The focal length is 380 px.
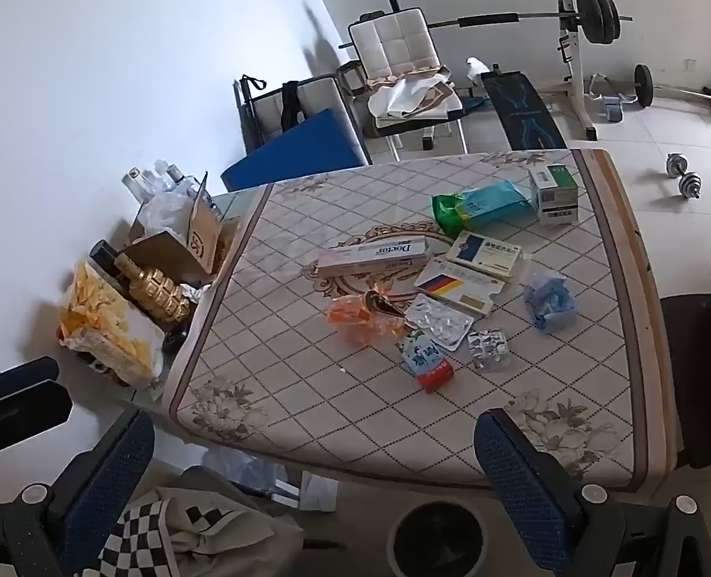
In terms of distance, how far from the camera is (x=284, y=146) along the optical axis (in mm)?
1280

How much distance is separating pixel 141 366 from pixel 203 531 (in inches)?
16.31

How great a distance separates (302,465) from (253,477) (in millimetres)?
711

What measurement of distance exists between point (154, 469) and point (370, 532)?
700 millimetres

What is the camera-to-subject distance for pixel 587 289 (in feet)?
1.810

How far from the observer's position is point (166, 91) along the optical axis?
1002 millimetres

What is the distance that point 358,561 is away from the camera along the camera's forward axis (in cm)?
100.2

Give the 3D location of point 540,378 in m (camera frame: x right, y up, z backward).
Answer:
(0.270, -0.126, -0.500)

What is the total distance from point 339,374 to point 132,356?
428mm

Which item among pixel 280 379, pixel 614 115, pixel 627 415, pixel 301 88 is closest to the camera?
pixel 627 415

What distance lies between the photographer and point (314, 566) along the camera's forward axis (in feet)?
3.352

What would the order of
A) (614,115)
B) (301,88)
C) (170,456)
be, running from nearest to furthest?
(170,456), (301,88), (614,115)

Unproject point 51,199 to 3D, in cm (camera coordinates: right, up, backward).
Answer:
(-71.7, 22.4, -68.9)

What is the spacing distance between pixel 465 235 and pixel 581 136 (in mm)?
1866

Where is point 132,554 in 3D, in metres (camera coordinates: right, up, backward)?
(-0.485, -0.603, -0.599)

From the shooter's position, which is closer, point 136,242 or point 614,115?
point 136,242

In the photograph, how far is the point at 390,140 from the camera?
1.809 meters

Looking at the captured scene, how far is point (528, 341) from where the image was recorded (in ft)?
1.772

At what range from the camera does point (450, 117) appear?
5.310 feet

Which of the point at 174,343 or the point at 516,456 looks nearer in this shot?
the point at 516,456

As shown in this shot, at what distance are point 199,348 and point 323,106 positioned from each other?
98.1cm

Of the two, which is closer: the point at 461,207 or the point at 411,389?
the point at 411,389

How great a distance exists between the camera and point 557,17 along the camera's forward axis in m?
1.626
